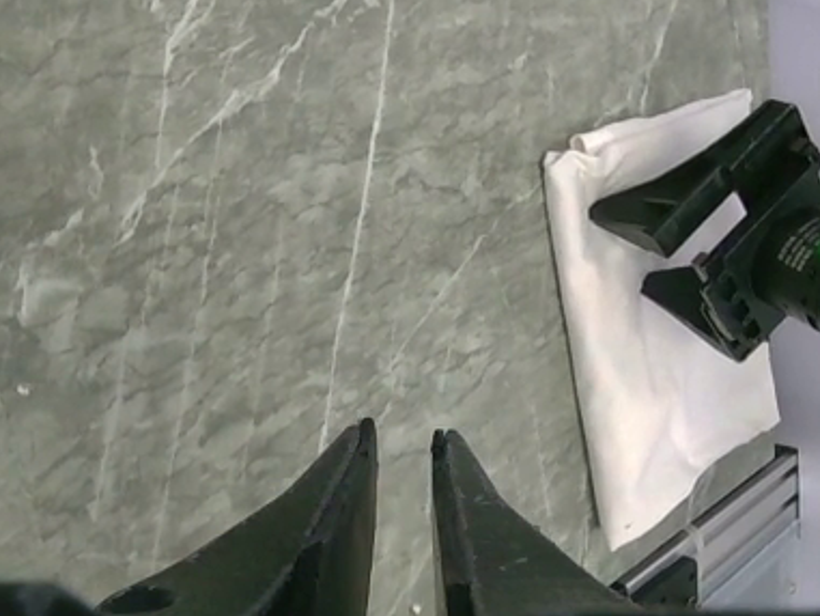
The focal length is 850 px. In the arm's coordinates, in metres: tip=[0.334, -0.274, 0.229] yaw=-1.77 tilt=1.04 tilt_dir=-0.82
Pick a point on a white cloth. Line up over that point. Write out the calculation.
White cloth: pixel (666, 403)
Spot straight below the gripper: (6, 346)
Gap right in the picture: about 0.399 m
Gap up in the picture: about -0.061 m
Picture right, in the arm's axes = (cos(yaw), sin(yaw)) = (cos(-1.77), sin(-1.77)) = (-0.198, -0.980)
Picture up, in the arm's axes = (-sin(yaw), cos(yaw)) = (0.980, -0.198)
Move = gap right * picture right + gap up * picture up = 0.399 * (-0.198, -0.980) + (-0.061) * (0.980, -0.198) = (-0.139, -0.379) m
New position = tip + move = (0.334, -0.274) + (-0.139, -0.379) = (0.195, -0.653) m
Distance to move = sqrt((-0.139)^2 + (-0.379)^2) = 0.404 m
Lined up before the move (within 0.02 m)? 0.404 >= 0.02, so no
